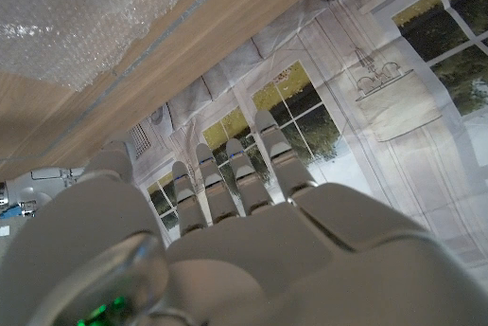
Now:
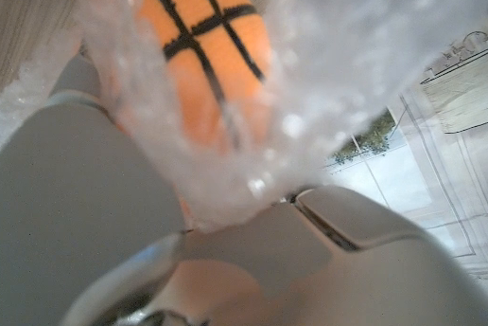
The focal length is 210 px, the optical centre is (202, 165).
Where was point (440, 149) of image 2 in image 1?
[376, 156]
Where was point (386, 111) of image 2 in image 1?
[332, 123]
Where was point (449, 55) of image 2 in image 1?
[373, 79]
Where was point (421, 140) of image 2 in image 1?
[361, 148]
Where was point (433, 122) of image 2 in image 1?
[368, 132]
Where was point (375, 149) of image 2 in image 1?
[326, 156]
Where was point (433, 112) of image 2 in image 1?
[367, 123]
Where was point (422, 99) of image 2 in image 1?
[358, 113]
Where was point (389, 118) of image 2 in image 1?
[334, 129]
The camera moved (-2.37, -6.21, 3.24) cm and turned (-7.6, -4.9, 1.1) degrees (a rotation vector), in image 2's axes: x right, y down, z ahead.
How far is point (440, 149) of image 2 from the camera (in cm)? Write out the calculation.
Match in image 1: (376, 156)
Lens distortion: small
Without the rotation = (376, 156) rotated by (7.6, 4.9, -1.1) degrees = (412, 122)
Parallax in x = 412 - 440 = -28 px
Pixels from centre = 412 - 202 = 210 px
Depth = (focal length × move right - pixels from centre × move ahead) / parallax = (210 × (-2.37) - 210 × 3.24) / (-28) = (-497.7 - 680.4) / (-28) = -1178.1 / (-28) = 42.1 cm
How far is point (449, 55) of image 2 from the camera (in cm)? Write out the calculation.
Match in image 1: (373, 79)
Lens distortion: small, but non-square pixels can throw off triangulation
Depth by eye ≈ 37.4 cm
